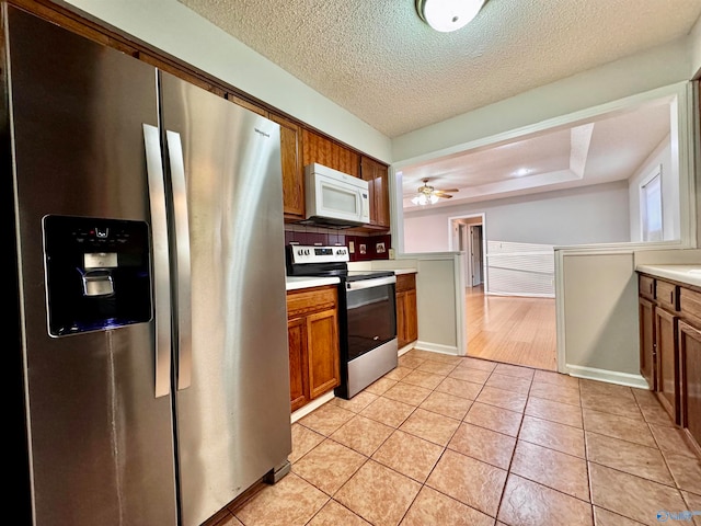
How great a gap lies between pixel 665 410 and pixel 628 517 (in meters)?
1.07

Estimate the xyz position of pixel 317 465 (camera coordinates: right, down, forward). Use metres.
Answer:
(-0.17, 1.00, 1.39)

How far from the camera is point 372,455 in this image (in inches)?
56.4

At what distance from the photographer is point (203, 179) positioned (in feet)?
3.32

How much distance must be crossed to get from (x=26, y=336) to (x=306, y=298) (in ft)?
3.91

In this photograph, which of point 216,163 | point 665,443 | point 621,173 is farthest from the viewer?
point 621,173

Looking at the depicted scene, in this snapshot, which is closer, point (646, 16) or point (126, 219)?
point (126, 219)

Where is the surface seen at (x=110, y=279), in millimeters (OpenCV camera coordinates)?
(-730, 52, 849)

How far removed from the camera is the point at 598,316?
2.16 metres

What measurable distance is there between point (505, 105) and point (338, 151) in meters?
1.50

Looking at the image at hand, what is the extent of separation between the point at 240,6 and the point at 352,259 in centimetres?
212

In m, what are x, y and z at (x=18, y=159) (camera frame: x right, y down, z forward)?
(-0.81, -0.25, 0.68)

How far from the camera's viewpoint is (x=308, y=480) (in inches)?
50.8

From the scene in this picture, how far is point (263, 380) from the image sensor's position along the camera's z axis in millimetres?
1211

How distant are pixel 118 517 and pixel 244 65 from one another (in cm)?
220

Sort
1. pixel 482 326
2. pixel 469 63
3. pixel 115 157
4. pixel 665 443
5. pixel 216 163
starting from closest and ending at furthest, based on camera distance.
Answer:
1. pixel 115 157
2. pixel 216 163
3. pixel 665 443
4. pixel 469 63
5. pixel 482 326

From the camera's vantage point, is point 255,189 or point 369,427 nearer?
point 255,189

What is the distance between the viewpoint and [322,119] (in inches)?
91.7

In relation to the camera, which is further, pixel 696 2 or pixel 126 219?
pixel 696 2

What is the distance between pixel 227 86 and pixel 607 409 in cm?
309

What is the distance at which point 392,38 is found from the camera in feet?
5.66

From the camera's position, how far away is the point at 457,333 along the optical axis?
2.79 m

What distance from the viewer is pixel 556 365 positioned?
7.70 feet
